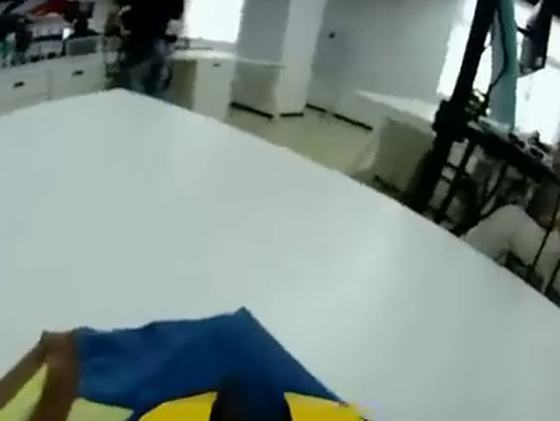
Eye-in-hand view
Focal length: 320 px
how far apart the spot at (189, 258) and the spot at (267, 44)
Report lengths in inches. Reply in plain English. The segment joining the spot at (189, 258) and the spot at (267, 44) has a length of 159.1in.
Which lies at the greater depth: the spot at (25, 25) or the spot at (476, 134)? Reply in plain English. Of the pair the spot at (25, 25) and the spot at (476, 134), the one farther out is the spot at (25, 25).
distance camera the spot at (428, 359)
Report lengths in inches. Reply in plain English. From the lens, the spot at (428, 359) is about 7.7in away.
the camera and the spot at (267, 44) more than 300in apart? No
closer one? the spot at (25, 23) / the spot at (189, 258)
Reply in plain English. For the spot at (25, 23) versus the spot at (189, 258), closer to the camera is the spot at (189, 258).
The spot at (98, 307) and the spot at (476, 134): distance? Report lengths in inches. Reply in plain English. The 3D distance between the spot at (98, 307) and the spot at (476, 134) comes to 21.0in.
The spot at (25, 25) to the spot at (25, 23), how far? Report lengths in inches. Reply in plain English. The distance separating the spot at (25, 25) and the spot at (25, 23) is roughly 1.2in.
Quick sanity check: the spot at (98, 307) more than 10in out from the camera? No
